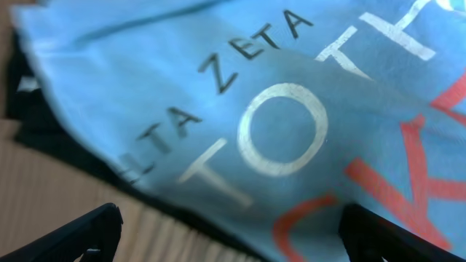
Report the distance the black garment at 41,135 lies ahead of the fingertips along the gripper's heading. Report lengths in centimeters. 7
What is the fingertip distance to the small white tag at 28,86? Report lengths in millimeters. 162
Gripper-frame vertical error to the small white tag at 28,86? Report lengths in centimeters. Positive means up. 3
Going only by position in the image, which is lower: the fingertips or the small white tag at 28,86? the fingertips
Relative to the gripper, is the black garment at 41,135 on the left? yep
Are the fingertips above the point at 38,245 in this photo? yep
